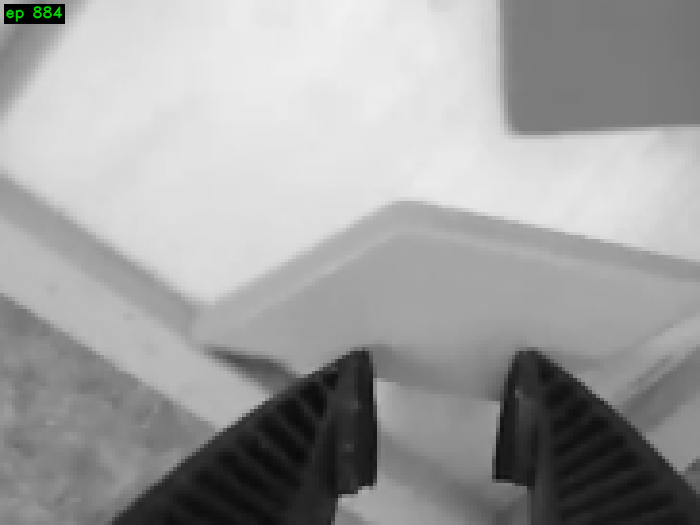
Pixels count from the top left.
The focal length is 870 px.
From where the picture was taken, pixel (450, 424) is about 14.5 cm away.
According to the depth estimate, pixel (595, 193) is 12.5 cm from the camera.
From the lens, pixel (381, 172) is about 12.6 cm away.
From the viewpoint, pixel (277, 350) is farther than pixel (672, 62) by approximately 2.7 cm.
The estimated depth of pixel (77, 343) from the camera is 14.3 cm.
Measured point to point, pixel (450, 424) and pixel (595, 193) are 4.6 cm apart.
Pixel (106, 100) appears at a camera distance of 12.5 cm.
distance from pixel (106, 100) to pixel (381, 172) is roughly 4.0 cm
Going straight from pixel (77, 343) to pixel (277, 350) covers 3.2 cm.
